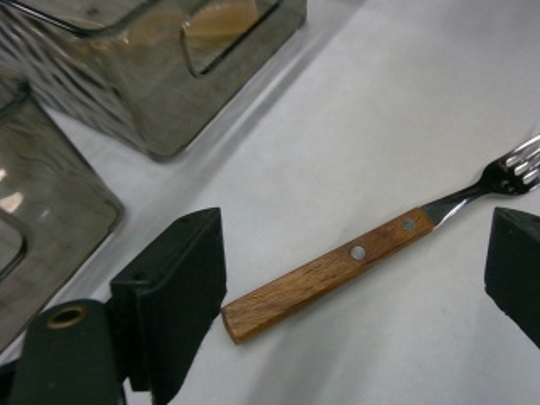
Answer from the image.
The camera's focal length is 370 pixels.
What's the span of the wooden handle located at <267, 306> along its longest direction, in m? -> Around 0.097 m
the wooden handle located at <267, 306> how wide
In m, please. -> Around 0.014 m
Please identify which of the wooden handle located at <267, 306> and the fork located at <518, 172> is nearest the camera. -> The wooden handle
